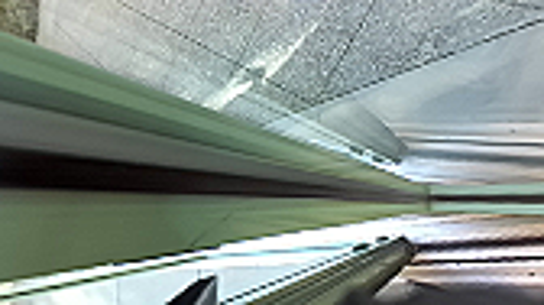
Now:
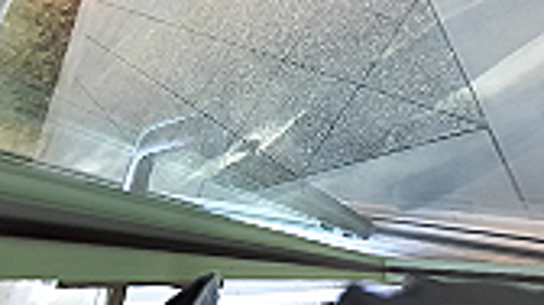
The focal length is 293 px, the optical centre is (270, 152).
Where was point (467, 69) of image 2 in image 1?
out of view
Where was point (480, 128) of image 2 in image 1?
out of view
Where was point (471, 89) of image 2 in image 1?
out of view
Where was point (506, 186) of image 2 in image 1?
out of view
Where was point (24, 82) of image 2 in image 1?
out of view
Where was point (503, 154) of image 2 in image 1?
out of view
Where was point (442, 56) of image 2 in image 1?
out of view
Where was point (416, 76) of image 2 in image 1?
out of view
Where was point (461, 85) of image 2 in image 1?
out of view
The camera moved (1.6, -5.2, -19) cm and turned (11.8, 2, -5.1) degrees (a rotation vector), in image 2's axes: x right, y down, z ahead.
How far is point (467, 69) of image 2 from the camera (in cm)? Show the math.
In image 1: out of view, so can't triangulate
Estimated depth ≈ 96.6 cm
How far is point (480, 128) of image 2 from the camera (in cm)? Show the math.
In image 1: out of view, so can't triangulate
Estimated depth ≈ 94.6 cm
